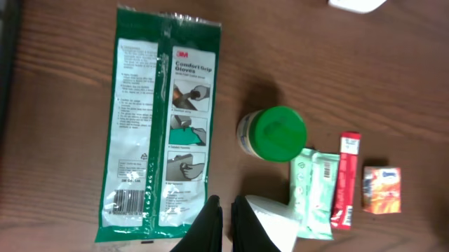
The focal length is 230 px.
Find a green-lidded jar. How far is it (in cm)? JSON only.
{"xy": [271, 131], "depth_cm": 26.4}
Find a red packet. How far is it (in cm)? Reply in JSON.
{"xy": [342, 212], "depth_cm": 36.0}
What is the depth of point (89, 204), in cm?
29.6
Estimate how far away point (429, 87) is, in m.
0.421
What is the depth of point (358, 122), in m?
0.387
